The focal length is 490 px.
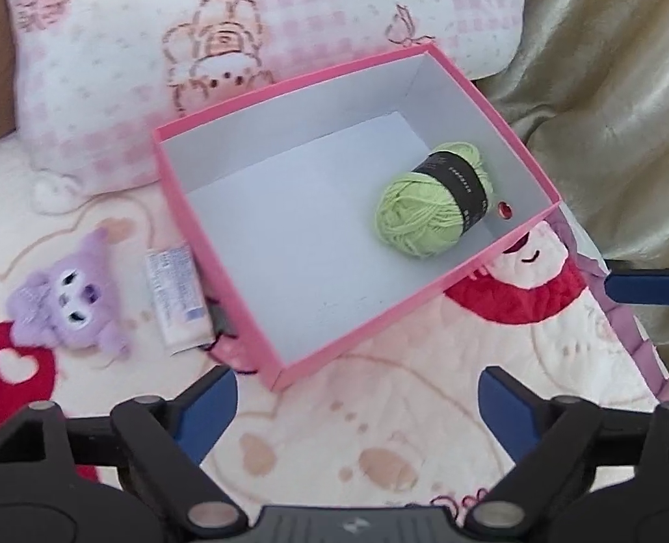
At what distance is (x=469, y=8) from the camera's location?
0.48 meters

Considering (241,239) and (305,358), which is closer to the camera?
(305,358)

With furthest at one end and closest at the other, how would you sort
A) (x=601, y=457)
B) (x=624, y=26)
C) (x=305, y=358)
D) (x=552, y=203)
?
(x=624, y=26) → (x=552, y=203) → (x=305, y=358) → (x=601, y=457)

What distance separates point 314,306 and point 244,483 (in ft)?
0.51

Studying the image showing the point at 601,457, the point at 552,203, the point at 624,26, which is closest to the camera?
the point at 601,457

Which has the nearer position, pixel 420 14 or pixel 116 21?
pixel 116 21

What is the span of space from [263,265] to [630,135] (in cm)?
57.6

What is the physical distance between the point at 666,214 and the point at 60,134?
737 mm

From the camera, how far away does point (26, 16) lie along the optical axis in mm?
301

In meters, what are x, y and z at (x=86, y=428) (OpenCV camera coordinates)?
(-0.047, 0.030, 0.081)

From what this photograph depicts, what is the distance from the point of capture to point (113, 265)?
1.258 ft

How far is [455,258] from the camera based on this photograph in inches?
17.83

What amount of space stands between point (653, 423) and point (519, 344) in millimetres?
378

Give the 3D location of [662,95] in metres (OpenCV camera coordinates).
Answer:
(0.463, -0.251, 0.542)

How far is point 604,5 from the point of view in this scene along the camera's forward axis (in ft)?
1.97

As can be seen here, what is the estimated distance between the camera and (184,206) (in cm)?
32.0

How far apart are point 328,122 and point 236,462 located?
12.44 inches

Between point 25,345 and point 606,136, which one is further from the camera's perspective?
point 606,136

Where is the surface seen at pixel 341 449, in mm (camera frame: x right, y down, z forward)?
(4, 140, 363)

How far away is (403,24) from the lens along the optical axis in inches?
17.81

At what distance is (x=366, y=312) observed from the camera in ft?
1.35

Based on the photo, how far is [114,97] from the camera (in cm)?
35.0

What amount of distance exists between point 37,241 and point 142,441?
1.243 ft
